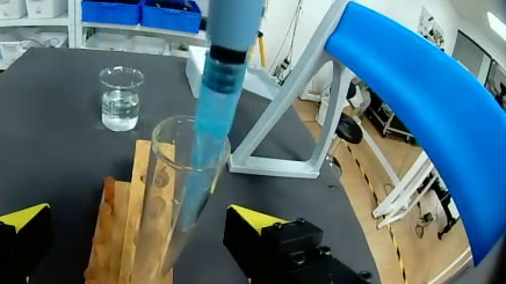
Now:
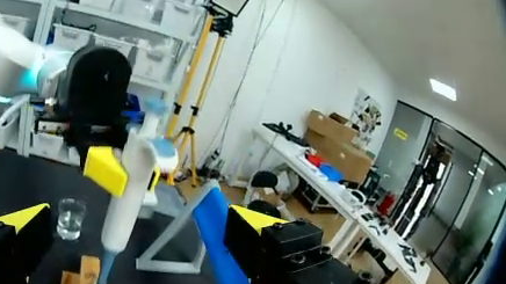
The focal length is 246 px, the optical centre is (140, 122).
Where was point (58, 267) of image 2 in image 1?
[102, 176]
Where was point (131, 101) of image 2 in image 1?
[189, 5]
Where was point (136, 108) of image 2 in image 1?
[196, 11]
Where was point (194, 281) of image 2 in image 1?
[312, 190]
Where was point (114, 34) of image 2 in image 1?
out of view
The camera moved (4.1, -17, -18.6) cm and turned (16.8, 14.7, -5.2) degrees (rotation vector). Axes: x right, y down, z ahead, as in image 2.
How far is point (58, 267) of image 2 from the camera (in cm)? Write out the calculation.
Match in image 1: (102, 176)
Lens distortion: too large to triangulate
Depth by eye ≈ 44.4 cm
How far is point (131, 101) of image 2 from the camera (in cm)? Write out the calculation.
Match in image 1: (189, 5)
Lens distortion: too large to triangulate
Depth by eye ≈ 227.2 cm
